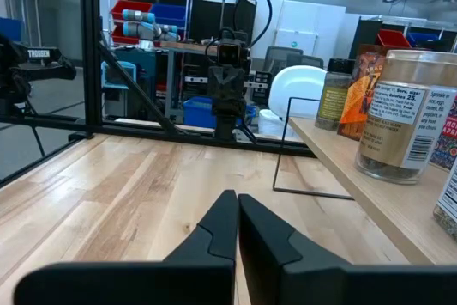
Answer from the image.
1. After going 60 mm forward, am I still short of the tan-lidded jar at column 422, row 74?
Yes.
2. Sideways adjustment for the tan-lidded jar at column 422, row 74? Answer in mm.
Approximately 156 mm right.
3. The lid at column 340, row 65: left or right of the hand?
I'd say right.
4. what's the forward distance to the lid at column 340, row 65 from the fingertips along the gripper's axis
Answer in mm.
Roughly 334 mm.
